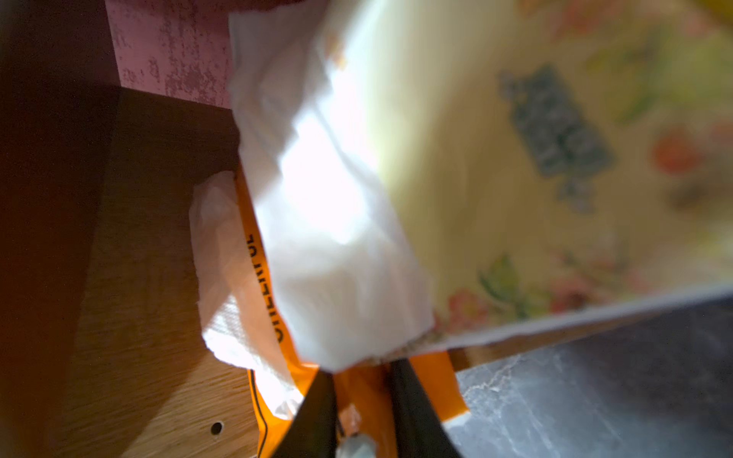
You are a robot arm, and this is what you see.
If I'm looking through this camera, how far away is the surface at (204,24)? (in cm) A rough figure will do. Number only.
27
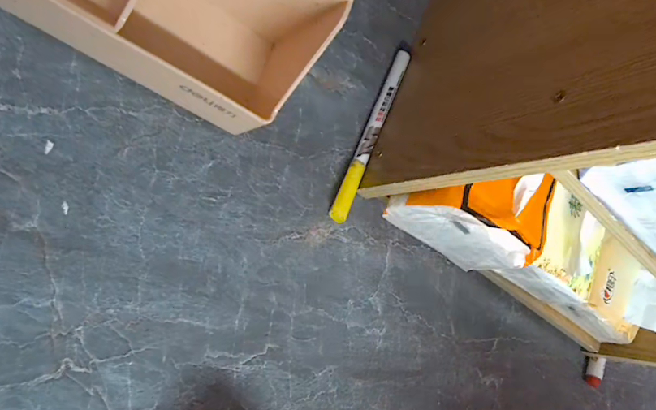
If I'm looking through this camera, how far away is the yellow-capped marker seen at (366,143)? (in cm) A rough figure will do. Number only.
39
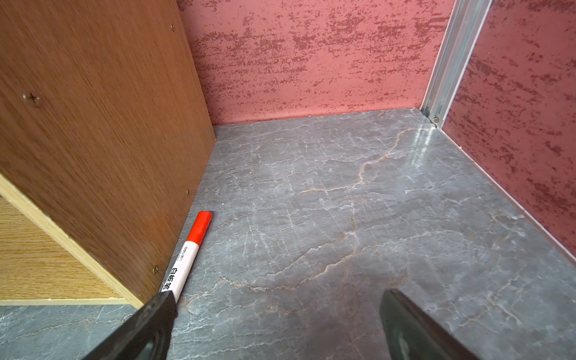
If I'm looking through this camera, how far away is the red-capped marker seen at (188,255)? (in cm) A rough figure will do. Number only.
21
